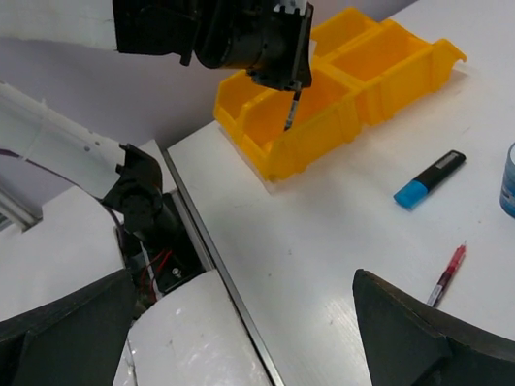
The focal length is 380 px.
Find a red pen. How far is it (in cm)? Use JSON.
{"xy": [444, 281], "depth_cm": 39.3}
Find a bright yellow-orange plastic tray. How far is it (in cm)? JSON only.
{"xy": [372, 67], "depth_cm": 63.8}
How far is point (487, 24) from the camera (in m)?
0.648
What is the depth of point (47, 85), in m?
0.653
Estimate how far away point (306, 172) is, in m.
0.578
